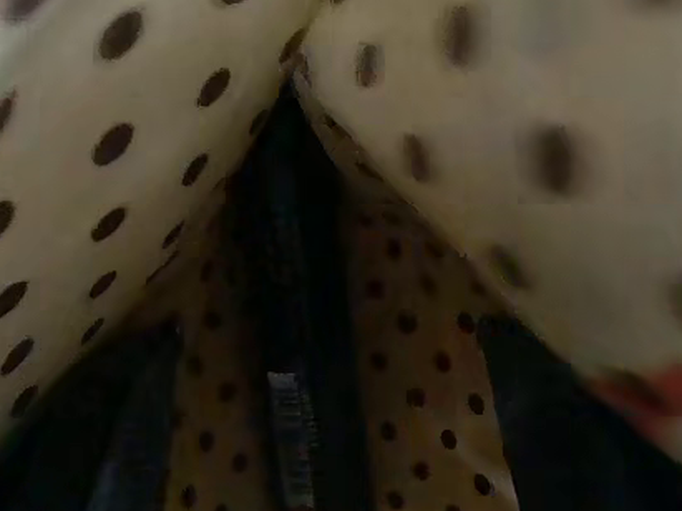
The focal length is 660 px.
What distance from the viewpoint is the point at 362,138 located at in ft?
0.210

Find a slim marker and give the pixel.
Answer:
[306, 384]

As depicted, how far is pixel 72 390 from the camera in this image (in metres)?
0.068

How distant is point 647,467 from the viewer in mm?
58

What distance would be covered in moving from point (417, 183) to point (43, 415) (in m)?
0.044

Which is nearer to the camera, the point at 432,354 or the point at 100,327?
the point at 100,327

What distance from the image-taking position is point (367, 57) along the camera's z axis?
0.060m

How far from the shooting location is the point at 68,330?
0.067m

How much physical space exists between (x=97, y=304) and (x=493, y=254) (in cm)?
4.2

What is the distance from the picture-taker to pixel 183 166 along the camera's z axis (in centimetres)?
6.7

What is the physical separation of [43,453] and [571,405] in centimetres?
5.1

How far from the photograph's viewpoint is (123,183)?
0.196 feet

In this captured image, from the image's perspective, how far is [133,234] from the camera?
68 millimetres

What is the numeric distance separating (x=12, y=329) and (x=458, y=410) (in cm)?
8.2

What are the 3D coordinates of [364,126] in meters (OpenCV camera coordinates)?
(0.002, -0.012, 0.063)

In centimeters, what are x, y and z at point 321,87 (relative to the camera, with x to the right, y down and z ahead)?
(-0.2, -1.7, 6.7)

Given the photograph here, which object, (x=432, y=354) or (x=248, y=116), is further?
(x=432, y=354)
